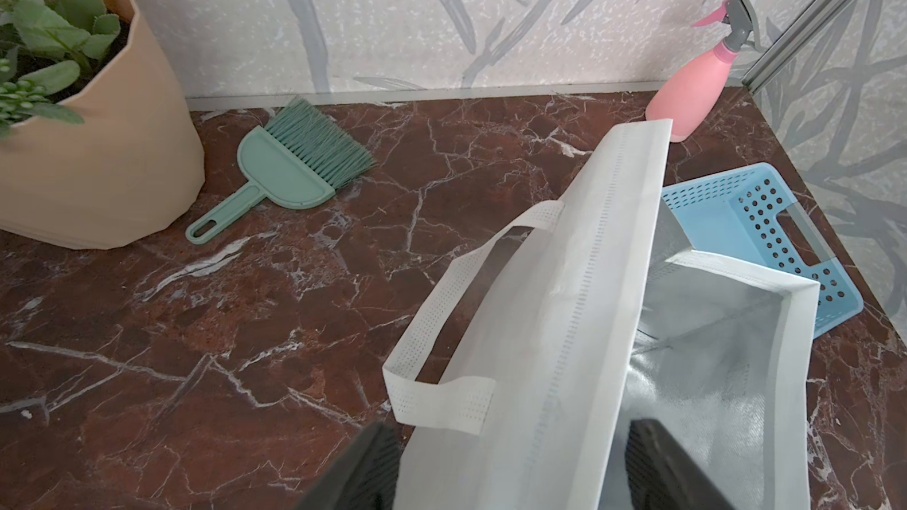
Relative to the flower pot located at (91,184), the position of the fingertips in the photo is lower.
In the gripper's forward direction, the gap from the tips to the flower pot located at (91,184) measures 211 mm.
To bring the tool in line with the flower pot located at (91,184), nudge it left.
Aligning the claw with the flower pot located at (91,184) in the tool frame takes 319 mm to the left and 20 mm down.
